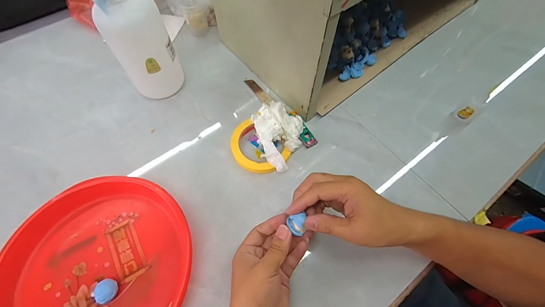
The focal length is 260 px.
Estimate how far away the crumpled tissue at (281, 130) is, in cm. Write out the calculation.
Edges: (279, 101), (279, 171)
True size ≈ 12.1 cm
Size in the image = 171 - 101 = 70 px
Distance from the camera = focal length × true size / size in the image = 260 × 12.1 / 70 = 44.9 cm
